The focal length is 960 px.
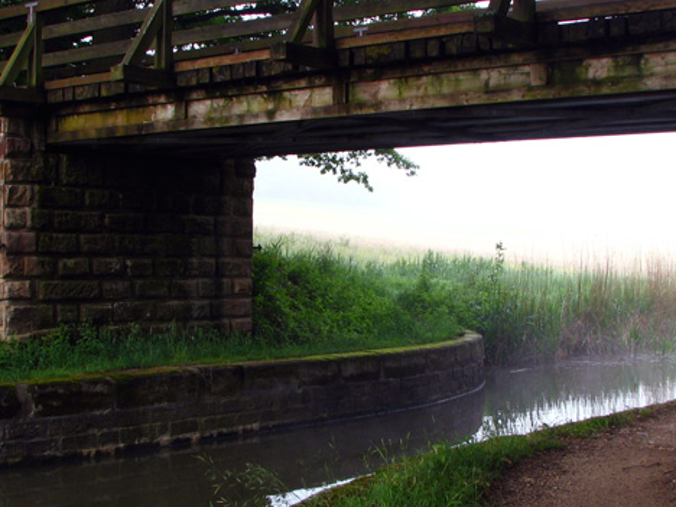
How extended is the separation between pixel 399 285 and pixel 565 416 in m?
7.63

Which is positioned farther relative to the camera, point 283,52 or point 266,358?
point 266,358

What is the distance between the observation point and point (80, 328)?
1100cm

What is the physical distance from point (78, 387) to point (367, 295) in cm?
748

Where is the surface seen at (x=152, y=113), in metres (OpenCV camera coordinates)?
(-1.90, -1.43, 9.87)

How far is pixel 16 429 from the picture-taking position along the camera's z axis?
8748 millimetres

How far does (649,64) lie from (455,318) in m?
9.83

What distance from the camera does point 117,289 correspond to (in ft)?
37.4

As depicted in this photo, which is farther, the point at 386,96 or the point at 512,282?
the point at 512,282

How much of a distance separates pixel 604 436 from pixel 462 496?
2.57 meters

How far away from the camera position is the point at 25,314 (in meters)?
10.5

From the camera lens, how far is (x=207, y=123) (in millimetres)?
9425

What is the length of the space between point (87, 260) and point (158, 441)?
2.57m

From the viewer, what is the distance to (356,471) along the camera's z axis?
870 centimetres

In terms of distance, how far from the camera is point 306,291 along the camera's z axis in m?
15.3

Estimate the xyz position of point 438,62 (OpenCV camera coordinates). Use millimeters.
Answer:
(831, -1576, 7864)

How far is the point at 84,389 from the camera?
9129mm

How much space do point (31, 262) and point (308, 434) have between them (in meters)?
3.55

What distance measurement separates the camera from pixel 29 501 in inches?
307

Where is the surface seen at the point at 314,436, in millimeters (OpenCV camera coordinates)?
(-253, 1975, 10336)

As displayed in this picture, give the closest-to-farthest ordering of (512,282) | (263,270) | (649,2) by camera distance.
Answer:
1. (649,2)
2. (263,270)
3. (512,282)

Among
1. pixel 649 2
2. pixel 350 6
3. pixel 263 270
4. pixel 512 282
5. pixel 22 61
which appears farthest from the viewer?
pixel 512 282

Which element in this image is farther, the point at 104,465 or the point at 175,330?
the point at 175,330
